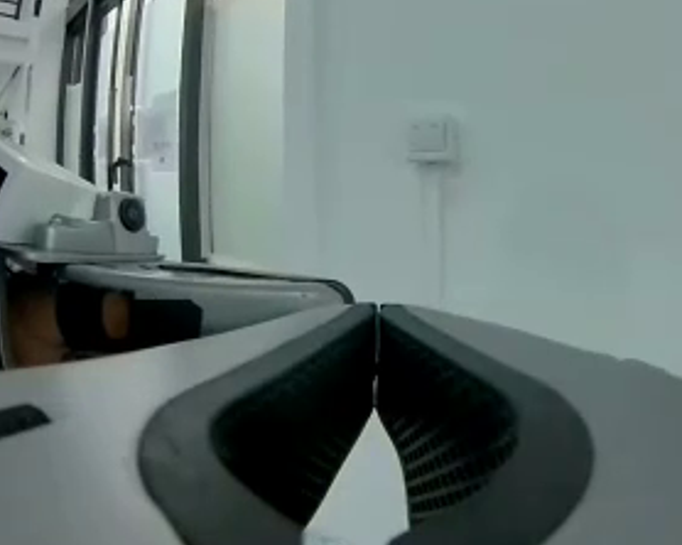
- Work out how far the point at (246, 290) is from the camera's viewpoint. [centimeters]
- Close to 13.4cm.
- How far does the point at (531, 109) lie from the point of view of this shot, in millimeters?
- It's about 516mm away.
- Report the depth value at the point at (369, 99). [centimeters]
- Around 68.9cm.
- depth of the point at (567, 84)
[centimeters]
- 46.7cm, roughly.
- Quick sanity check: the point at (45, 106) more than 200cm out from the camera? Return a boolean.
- True
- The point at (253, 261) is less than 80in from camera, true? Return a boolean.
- True
